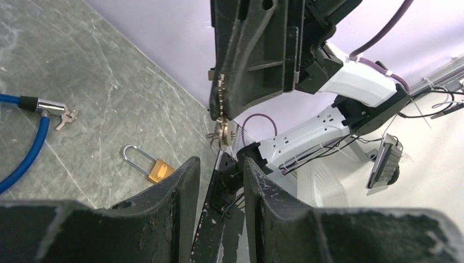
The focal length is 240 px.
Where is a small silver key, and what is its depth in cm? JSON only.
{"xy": [68, 117], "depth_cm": 43.0}
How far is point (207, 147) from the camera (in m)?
0.68
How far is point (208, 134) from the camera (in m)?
0.72
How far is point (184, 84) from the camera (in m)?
0.78
